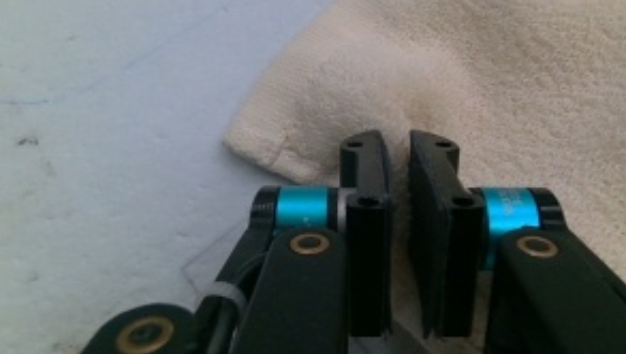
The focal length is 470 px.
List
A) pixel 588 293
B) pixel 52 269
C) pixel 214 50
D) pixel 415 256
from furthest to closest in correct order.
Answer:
pixel 214 50 > pixel 52 269 > pixel 415 256 > pixel 588 293

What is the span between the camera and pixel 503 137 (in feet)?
0.33

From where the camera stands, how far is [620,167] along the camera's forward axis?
0.09 m

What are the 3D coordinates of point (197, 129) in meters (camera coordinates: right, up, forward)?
(-0.030, 0.013, 0.122)

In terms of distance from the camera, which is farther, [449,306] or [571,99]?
[571,99]

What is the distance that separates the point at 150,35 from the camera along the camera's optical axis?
13.5 centimetres

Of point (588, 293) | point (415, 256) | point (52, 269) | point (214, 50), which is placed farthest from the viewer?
point (214, 50)

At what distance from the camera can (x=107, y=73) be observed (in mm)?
130

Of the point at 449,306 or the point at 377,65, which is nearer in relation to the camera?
the point at 449,306

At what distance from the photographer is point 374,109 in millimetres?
98

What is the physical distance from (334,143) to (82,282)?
64 millimetres

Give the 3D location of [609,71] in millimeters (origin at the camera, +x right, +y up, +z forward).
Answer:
(71, 25, 104)

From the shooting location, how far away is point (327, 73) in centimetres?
10.3

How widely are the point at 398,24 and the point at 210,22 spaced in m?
0.06

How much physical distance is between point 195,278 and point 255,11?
0.08 metres

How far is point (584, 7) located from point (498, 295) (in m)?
0.09

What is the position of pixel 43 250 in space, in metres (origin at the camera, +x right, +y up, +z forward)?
(-0.061, -0.017, 0.112)

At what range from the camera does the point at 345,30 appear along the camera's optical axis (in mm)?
119

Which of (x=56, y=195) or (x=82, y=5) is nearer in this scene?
(x=56, y=195)

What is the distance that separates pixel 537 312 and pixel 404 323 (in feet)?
0.10

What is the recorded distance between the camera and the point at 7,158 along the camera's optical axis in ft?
0.40

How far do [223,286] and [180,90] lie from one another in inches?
2.85

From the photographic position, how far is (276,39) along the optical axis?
133 mm
